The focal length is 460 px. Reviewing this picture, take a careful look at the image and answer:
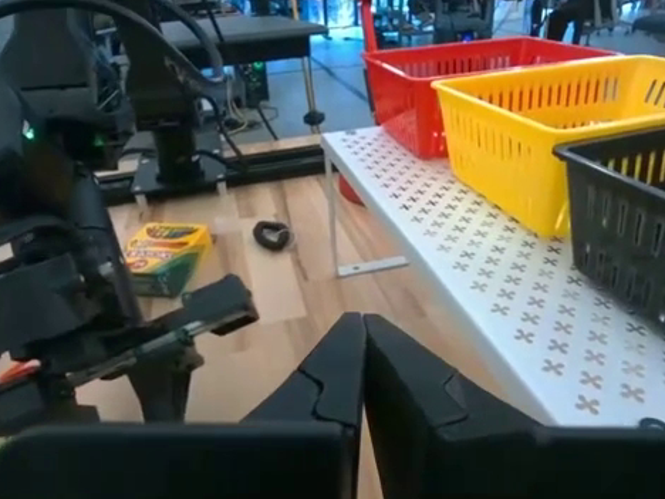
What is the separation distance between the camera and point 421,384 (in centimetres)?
6.9

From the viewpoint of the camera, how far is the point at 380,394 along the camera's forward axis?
0.265 ft

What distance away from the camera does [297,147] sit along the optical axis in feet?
2.376

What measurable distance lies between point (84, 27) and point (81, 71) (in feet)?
0.123

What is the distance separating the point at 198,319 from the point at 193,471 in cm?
21.4

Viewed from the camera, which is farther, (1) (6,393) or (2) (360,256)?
(2) (360,256)

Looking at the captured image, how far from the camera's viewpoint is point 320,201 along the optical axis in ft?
1.951

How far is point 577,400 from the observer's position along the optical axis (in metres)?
0.141

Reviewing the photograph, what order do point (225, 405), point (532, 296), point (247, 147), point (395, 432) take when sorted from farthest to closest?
point (247, 147)
point (225, 405)
point (532, 296)
point (395, 432)

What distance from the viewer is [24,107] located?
0.650 ft

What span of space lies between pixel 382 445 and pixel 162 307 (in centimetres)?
37.2

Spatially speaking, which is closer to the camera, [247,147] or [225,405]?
[225,405]

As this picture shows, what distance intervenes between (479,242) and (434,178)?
0.267ft

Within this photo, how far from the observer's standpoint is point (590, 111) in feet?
1.000

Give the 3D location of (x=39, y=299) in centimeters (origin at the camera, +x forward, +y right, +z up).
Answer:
(19.4, -12.6, -2.1)

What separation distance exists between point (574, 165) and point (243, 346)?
0.280 metres

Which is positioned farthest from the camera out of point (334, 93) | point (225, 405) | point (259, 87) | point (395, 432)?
point (334, 93)

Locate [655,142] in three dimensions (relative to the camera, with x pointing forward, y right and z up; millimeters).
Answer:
(189, 132, 43)

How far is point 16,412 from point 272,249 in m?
0.301

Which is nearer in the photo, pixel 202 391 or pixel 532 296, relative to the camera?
pixel 532 296

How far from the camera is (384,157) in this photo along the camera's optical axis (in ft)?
1.089

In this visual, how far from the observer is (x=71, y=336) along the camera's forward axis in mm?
223

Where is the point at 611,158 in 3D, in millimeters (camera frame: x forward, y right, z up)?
(186, 112, 37)
